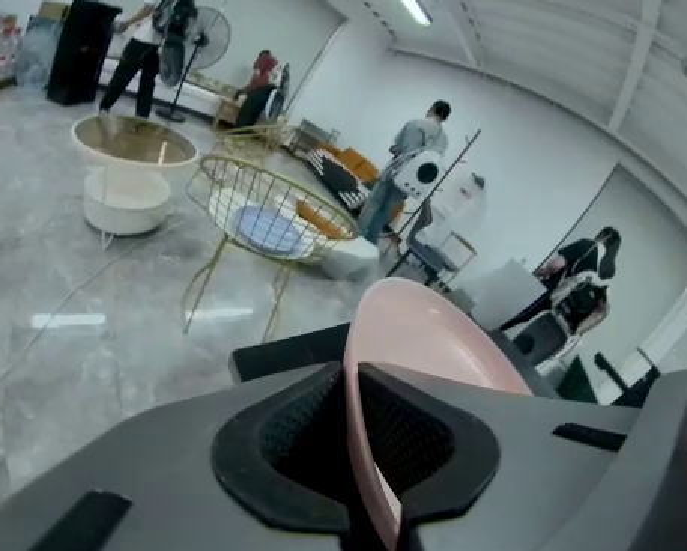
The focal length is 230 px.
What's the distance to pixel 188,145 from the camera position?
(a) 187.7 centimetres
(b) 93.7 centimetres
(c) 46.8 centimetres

(b)

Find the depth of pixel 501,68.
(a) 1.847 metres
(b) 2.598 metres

(a)

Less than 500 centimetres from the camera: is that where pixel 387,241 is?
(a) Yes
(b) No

(a)

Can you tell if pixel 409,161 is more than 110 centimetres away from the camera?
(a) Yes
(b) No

(a)

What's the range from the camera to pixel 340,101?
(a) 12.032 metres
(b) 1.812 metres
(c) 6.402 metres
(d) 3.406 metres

(d)

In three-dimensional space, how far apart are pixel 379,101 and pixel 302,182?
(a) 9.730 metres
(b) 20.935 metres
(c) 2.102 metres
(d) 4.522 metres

(c)

